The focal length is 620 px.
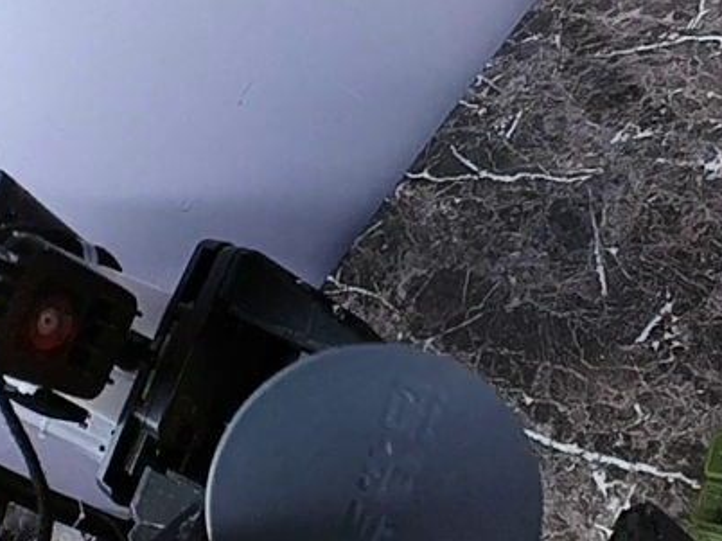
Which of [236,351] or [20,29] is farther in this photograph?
[20,29]

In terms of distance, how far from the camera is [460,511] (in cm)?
8.5

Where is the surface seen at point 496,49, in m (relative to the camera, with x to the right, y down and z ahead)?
(0.191, -0.316, 0.827)

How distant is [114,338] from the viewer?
16.9cm

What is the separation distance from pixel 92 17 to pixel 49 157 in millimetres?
161

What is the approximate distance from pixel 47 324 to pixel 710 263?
41.7cm

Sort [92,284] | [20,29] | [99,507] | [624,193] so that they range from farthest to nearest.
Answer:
[99,507] → [20,29] → [624,193] → [92,284]

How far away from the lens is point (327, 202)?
787 mm

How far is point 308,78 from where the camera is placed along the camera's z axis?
727mm

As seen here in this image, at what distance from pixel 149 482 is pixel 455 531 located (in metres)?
0.128

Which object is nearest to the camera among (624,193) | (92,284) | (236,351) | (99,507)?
(92,284)

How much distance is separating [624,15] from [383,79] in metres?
0.315

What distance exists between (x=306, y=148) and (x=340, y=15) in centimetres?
17.2

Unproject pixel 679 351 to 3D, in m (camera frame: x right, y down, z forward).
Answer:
(0.218, 0.059, 0.383)

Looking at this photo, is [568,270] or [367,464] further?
[568,270]

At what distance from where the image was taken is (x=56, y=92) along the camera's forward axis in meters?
0.608

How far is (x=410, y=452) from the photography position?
87mm

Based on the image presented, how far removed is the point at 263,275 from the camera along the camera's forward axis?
19.9 centimetres

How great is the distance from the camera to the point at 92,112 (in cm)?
63.2

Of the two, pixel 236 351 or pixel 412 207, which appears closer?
pixel 236 351

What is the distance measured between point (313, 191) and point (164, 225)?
0.631 ft

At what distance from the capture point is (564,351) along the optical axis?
457 millimetres

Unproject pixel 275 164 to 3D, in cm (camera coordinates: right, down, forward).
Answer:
(-10.5, -12.9, 74.3)
